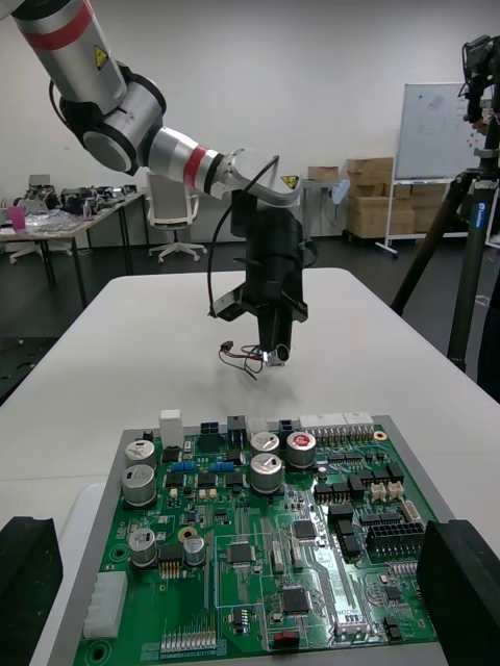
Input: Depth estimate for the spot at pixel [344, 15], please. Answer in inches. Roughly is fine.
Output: The camera is 169 inches from the spot at pixel [344, 15].
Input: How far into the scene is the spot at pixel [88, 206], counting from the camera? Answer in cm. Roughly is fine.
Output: I'd estimate 295 centimetres.
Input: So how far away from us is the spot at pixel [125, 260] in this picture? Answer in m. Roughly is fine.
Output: Roughly 4.38 metres from the viewpoint.
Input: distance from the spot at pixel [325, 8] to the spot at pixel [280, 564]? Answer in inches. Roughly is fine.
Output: I get 215 inches.
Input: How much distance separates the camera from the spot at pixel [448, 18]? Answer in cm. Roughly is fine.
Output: Roughly 438 centimetres.
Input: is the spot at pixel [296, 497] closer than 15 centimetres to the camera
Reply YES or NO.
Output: NO.
